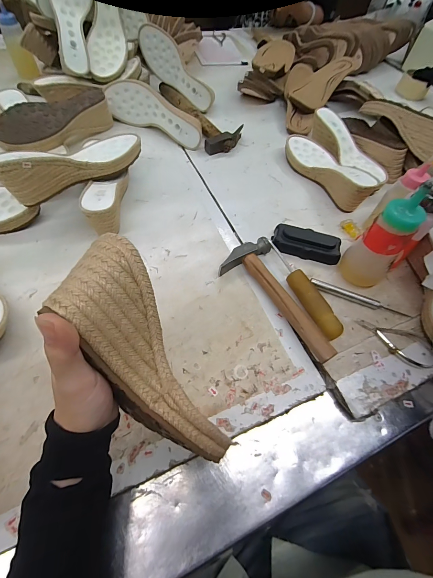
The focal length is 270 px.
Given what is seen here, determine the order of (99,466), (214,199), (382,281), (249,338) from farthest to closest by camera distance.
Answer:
(214,199)
(382,281)
(249,338)
(99,466)

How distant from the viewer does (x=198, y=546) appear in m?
0.258

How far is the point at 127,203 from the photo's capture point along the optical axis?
1.540ft

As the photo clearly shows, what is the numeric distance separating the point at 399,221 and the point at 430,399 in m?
0.236

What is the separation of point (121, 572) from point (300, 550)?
0.222 meters

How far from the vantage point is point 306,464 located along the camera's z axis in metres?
0.299

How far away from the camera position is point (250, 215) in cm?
48.8

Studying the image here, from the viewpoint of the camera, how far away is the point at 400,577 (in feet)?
0.727

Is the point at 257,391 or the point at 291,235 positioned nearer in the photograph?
the point at 257,391

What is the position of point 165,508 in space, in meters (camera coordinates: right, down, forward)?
(-0.050, 0.217, 0.271)

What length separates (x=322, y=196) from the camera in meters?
0.532

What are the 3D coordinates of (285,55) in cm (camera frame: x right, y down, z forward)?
(18.3, -62.3, 73.1)

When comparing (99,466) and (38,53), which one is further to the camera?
(38,53)

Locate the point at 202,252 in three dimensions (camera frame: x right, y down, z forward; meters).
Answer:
(-0.022, -0.057, 0.431)

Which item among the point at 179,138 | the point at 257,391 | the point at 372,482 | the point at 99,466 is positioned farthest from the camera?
the point at 372,482

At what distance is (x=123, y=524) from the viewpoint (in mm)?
263

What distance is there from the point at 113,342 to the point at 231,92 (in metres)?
0.773

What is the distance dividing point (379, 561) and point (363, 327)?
0.310 meters

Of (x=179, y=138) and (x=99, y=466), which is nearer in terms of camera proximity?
(x=99, y=466)

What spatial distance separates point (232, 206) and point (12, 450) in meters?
0.448

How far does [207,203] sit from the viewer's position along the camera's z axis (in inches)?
19.44

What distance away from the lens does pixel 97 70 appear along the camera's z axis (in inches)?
22.35

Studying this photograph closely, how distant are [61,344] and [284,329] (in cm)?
28.4
